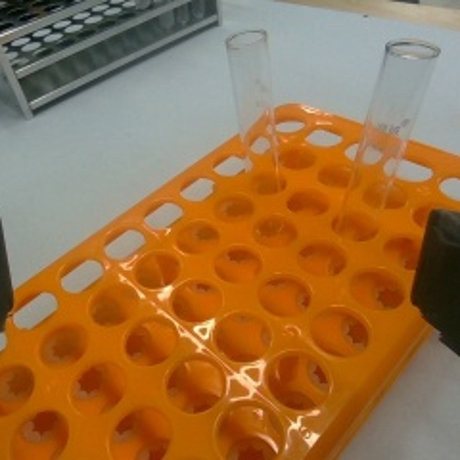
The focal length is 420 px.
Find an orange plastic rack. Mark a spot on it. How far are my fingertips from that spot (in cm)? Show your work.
Where the fingertips would meet: pixel (214, 254), depth ≈ 11.2 cm
Orange plastic rack: pixel (223, 345), depth ≈ 14.3 cm
Forward = object depth - fingertip depth = 14.3 - 11.2 = 3.1 cm
Right of the fingertips ≈ 0.5 cm
Down from the fingertips ≈ 3.3 cm
Distance = √(forward² + right² + down²) = √(3.1² + 0.5² + 3.3²) = 4.6 cm
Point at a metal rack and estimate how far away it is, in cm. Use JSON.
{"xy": [48, 45], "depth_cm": 36.6}
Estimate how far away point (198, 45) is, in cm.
43.0
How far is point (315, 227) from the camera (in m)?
0.169
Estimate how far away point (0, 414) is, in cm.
13.8
